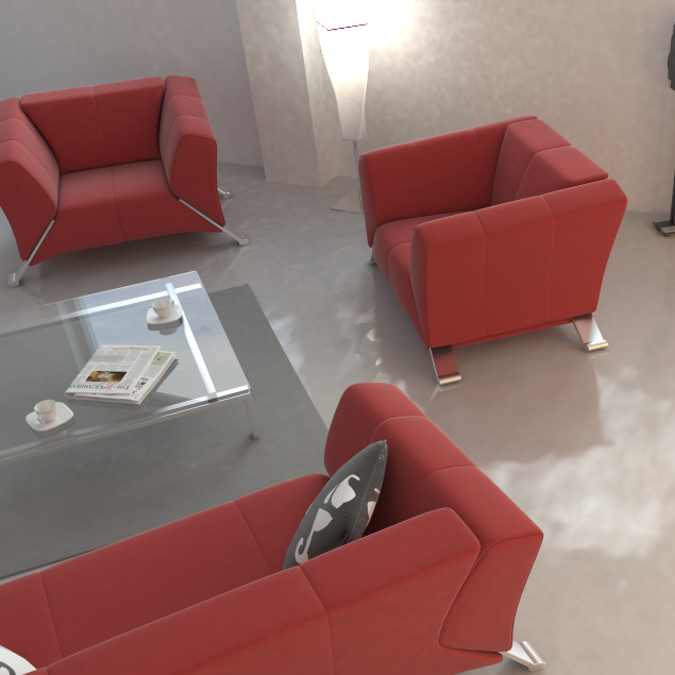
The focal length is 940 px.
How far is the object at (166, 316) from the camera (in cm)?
412.8
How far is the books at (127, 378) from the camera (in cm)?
377.8
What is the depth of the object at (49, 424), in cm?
354.0
